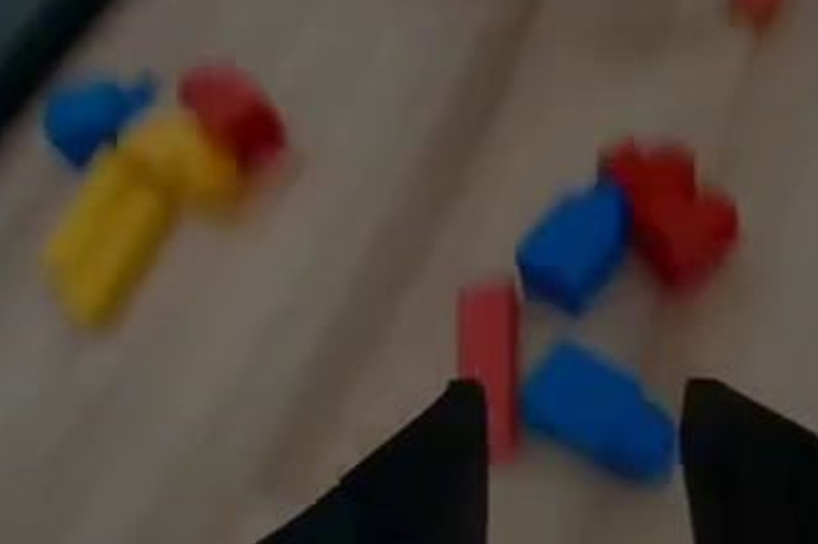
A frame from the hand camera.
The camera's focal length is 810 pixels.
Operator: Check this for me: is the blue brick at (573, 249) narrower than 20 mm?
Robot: No.
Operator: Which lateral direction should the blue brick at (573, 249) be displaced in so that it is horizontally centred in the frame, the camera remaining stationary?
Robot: left
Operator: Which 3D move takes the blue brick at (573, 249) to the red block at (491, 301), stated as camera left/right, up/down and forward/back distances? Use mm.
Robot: left 35, down 22 and forward 14
